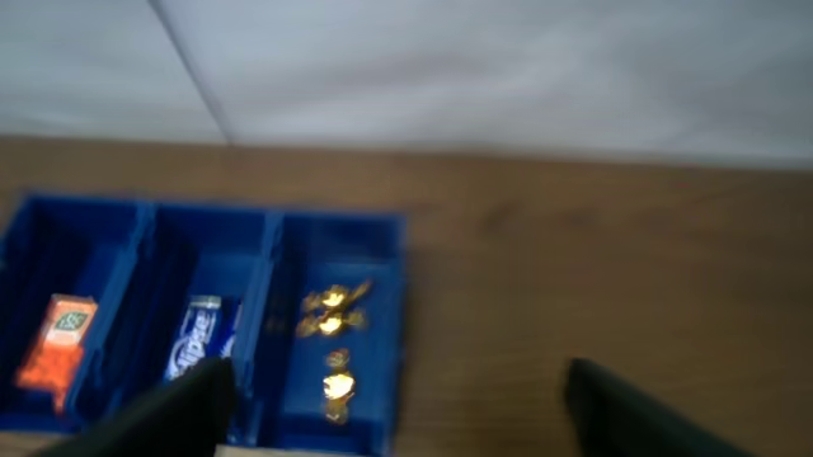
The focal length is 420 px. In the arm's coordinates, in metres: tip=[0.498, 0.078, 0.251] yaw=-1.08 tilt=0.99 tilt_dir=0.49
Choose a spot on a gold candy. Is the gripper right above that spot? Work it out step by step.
Gold candy: pixel (339, 381)
Going straight down, the gripper lands at: (400, 427)
Offset right in the picture: about -0.050 m
Offset up in the picture: about 0.032 m
Picture right, in the arm's axes = (cos(yaw), sin(yaw)) = (cos(-1.08), sin(-1.08)) = (0.471, -0.882)
Picture up, in the arm's axes = (-sin(yaw), cos(yaw)) = (0.882, 0.471)
Move = offset right * picture right + offset up * picture up = -0.050 * (0.471, -0.882) + 0.032 * (0.882, 0.471) = (0.005, 0.059) m
New position = tip + move = (0.498, 0.078) + (0.005, 0.059) = (0.503, 0.137) m
Length of the move = sqrt(0.005^2 + 0.059^2) = 0.059 m
Lined up (within 0.02 m)? 0.059 >= 0.02, so no
